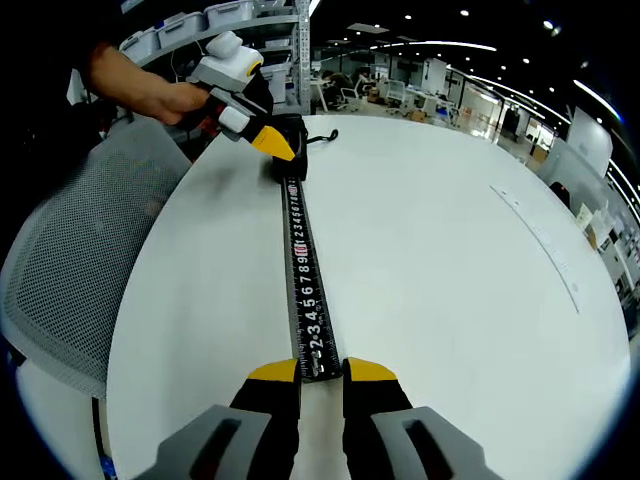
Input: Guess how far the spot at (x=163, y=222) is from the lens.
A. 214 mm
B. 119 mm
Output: A
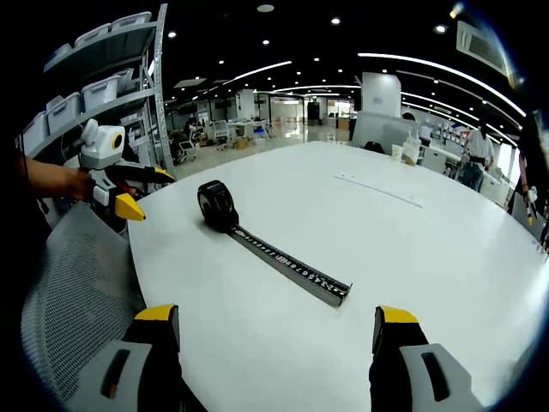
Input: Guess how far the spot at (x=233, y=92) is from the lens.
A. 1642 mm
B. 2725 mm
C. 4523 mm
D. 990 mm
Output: C
